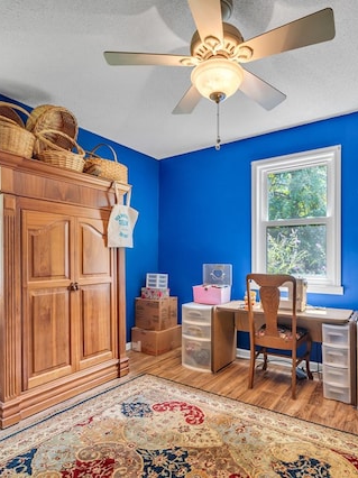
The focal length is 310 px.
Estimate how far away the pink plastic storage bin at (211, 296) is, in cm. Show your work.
Endpoints: (192, 295), (230, 295)
Physical size: about 39.2 cm
Size in the image = 230 - 192 = 38 px
Depth = focal length * physical size / size in the image = 310 * 39.2 / 38 = 319.8 cm
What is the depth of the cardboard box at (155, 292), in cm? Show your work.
Endpoints: (141, 292), (169, 294)
Physical size: about 33.8 cm
Size in the image = sqrt((169 - 141)^2 + (294 - 292)^2) = 28 px
Depth = focal length * physical size / size in the image = 310 * 33.8 / 28 = 374.2 cm
